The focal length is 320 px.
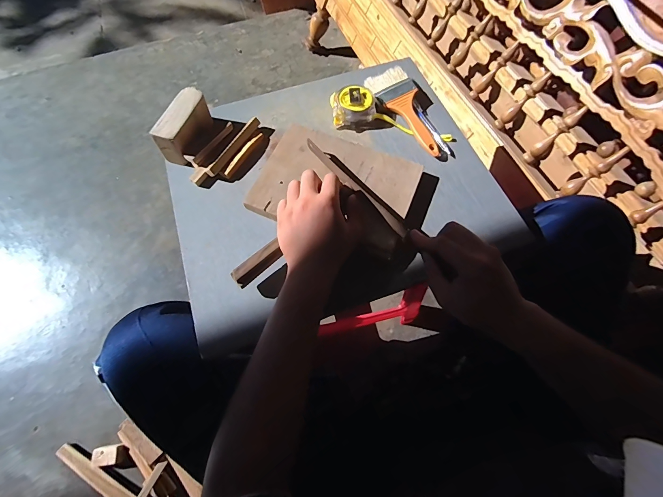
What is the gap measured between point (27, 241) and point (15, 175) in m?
0.30

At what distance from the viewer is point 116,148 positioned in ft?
3.86

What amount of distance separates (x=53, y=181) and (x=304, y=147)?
3.789 ft

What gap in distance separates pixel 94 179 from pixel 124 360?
3.345 ft

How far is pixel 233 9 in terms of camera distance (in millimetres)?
1863

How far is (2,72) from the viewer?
1628mm

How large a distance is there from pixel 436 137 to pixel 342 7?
93.8cm

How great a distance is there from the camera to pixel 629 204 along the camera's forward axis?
24.94 inches

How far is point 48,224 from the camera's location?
1.05 metres

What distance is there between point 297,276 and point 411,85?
38.5 cm

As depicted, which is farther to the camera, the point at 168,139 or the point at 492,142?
the point at 492,142

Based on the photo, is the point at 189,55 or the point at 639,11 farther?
the point at 189,55

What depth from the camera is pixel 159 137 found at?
445 millimetres

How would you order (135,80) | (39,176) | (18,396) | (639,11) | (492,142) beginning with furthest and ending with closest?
(135,80), (39,176), (18,396), (492,142), (639,11)

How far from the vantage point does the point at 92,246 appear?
100.4 centimetres

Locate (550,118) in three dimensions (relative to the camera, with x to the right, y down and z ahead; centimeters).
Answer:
(50.1, -29.7, 72.6)

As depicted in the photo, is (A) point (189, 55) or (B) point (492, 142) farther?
(A) point (189, 55)

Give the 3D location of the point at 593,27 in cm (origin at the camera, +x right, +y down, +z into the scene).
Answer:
(48.7, -41.1, 58.9)

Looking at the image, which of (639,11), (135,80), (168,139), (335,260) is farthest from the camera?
(135,80)

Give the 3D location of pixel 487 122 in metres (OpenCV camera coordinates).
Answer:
(0.371, -0.301, 0.753)

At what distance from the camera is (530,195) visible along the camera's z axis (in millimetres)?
689

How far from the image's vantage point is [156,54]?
137.1cm

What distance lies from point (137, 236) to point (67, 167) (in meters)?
0.45
